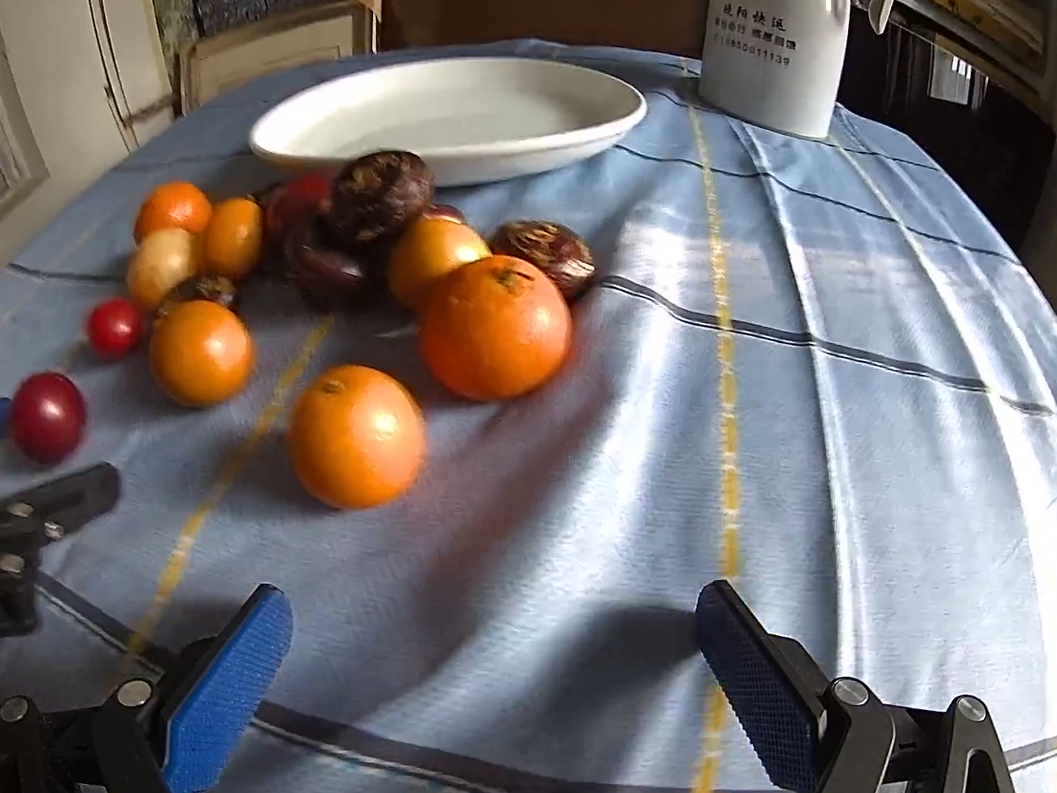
Q1. How wide is the small orange near x=354, y=437 from the gripper's point of view?
A1. ~35 mm

Q2. How far is the white oval plate from me, looking through this camera?
A2. ~308 mm

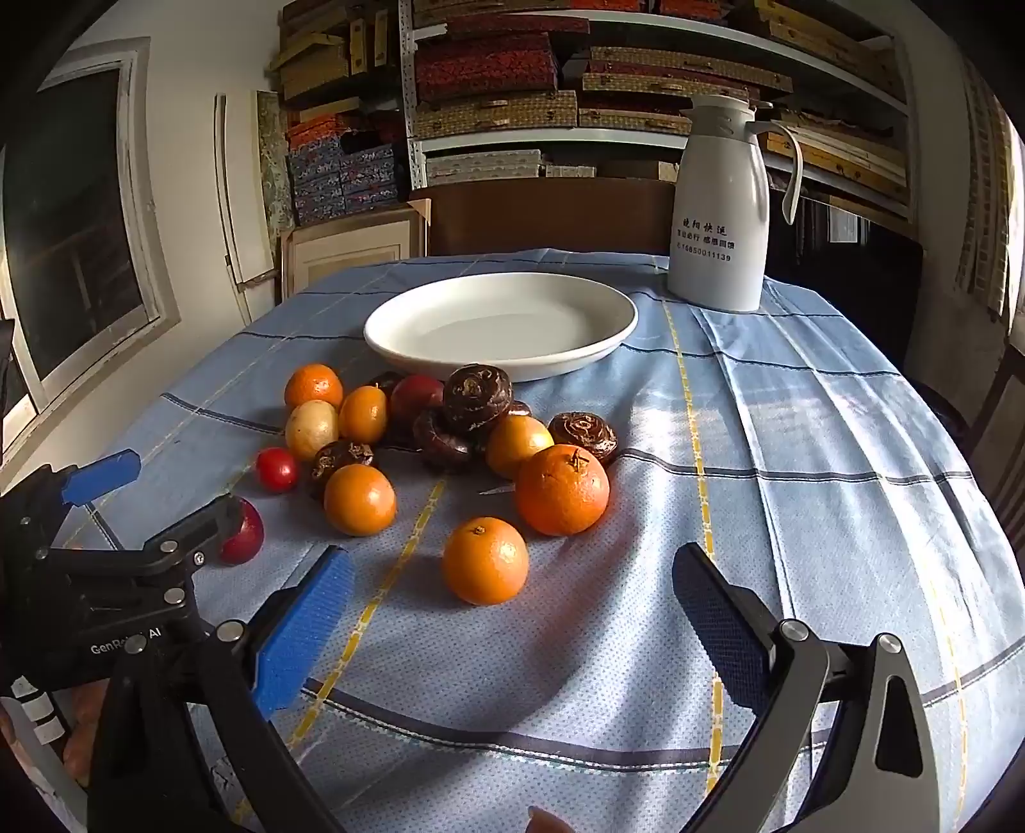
Q3. How far is the white thermos jug from me, looking through this camera?
A3. ~379 mm

